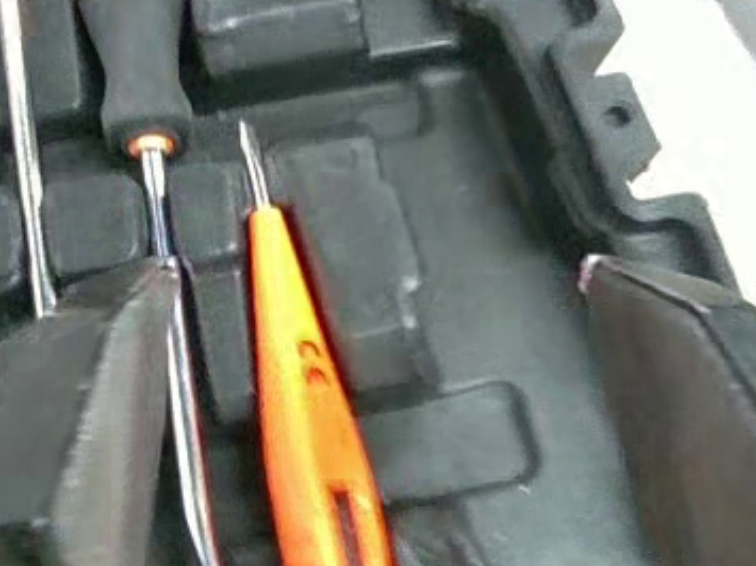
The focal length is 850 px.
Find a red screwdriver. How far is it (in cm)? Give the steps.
Pixel: (316, 496)
Endpoints: (261, 439), (355, 421)
Span in the image = √((355 − 261)² + (439 − 421)²) = 96 px
True span ≈ 1.6 cm
Depth = focal length × true span / span in the image = 850 × 1.6 / 96 = 14.2 cm
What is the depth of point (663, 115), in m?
0.188
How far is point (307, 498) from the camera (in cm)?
13.3
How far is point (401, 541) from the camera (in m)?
0.136
